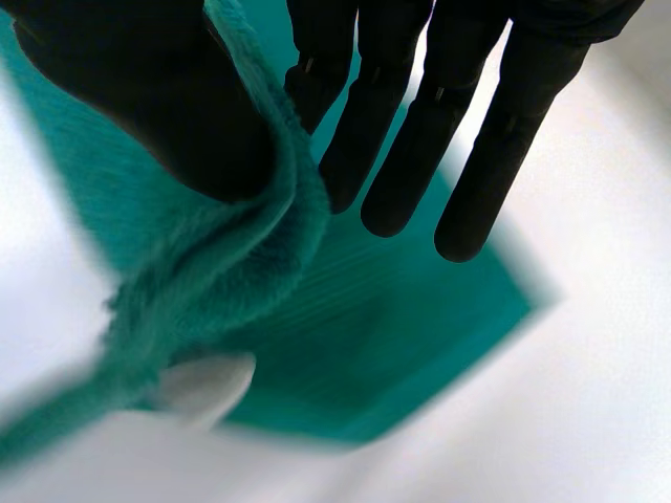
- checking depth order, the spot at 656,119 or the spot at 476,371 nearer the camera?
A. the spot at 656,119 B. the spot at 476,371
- B
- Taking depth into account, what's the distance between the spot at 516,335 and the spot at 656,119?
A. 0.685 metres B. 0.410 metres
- B
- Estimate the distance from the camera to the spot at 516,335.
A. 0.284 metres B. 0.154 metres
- A
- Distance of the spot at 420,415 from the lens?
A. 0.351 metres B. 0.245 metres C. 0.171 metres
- B
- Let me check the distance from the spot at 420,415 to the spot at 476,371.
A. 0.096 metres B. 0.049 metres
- B
